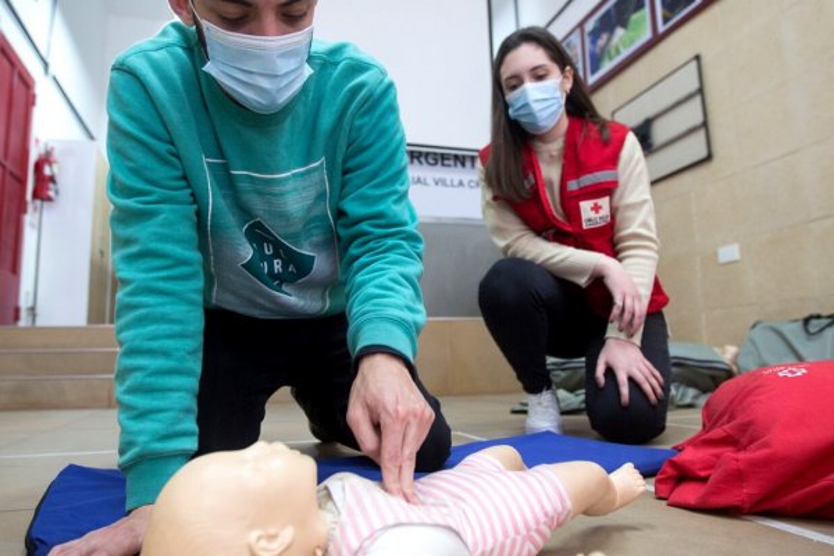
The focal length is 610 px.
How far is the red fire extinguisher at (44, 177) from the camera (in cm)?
444.1
